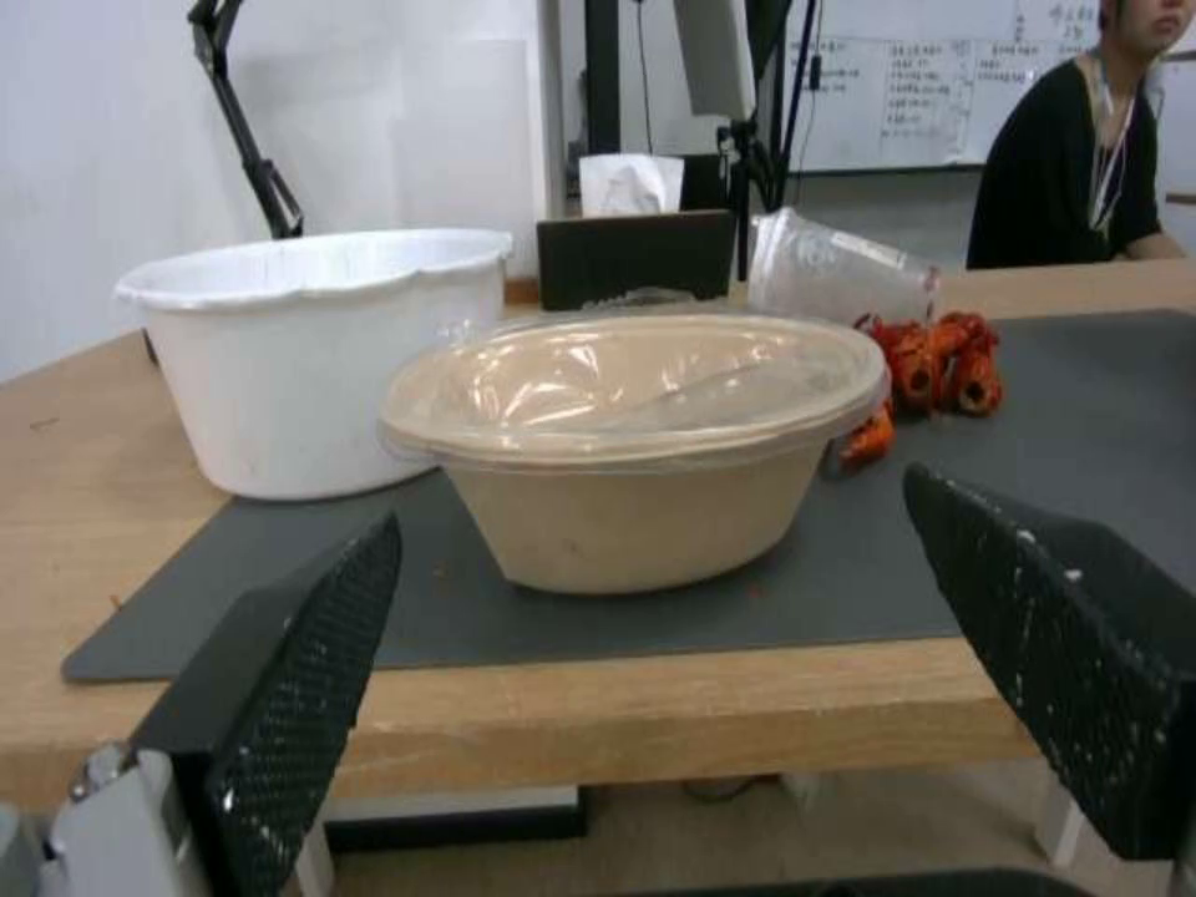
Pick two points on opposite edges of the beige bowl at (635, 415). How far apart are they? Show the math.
Real size ~ 12.9 cm
Opposite edges: (629, 315), (647, 590)
Size in the image = sqrt((647 - 629)**2 + (590 - 315)**2) = 276 px
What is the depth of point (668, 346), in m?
0.312
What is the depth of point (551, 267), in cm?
68.6
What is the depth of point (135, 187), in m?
0.755
